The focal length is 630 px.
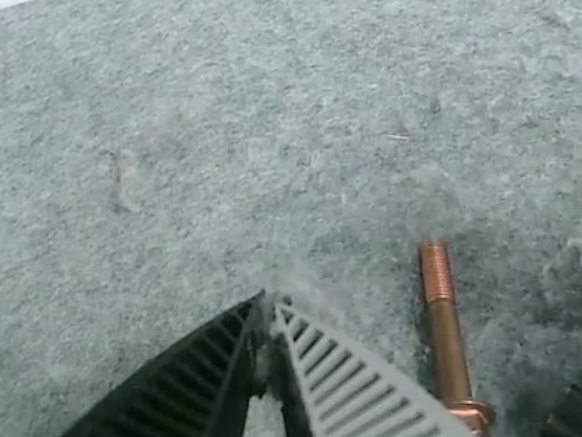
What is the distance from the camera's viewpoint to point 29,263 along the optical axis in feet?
0.885

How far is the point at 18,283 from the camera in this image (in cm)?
26.4

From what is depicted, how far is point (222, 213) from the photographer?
26.3cm

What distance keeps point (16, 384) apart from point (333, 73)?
19.4 cm

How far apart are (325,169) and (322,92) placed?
0.052m

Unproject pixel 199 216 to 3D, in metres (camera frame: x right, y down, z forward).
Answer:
(-0.038, -0.001, 0.265)

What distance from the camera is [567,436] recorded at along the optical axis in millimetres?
168

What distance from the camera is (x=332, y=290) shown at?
22.6 cm

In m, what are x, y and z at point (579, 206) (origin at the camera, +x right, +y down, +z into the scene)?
(0.104, -0.004, 0.225)

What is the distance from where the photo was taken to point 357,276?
22.8cm

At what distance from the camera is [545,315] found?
0.662ft

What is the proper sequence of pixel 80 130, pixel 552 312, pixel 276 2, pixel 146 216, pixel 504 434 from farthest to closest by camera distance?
pixel 276 2, pixel 80 130, pixel 146 216, pixel 552 312, pixel 504 434

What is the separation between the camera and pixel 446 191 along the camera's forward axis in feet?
0.800

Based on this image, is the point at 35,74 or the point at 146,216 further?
the point at 35,74

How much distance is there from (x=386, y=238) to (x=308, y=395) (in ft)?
0.469

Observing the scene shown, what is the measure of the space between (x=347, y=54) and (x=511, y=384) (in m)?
0.187

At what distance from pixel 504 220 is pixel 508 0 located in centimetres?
14.3

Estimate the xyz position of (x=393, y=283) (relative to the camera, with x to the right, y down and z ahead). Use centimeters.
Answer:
(3.6, 2.3, 22.2)

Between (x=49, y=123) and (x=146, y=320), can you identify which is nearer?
(x=146, y=320)

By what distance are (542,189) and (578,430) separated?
0.097 meters

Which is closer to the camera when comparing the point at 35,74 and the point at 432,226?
the point at 432,226

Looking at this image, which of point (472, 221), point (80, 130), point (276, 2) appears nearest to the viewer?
point (472, 221)

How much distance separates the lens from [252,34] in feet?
1.135
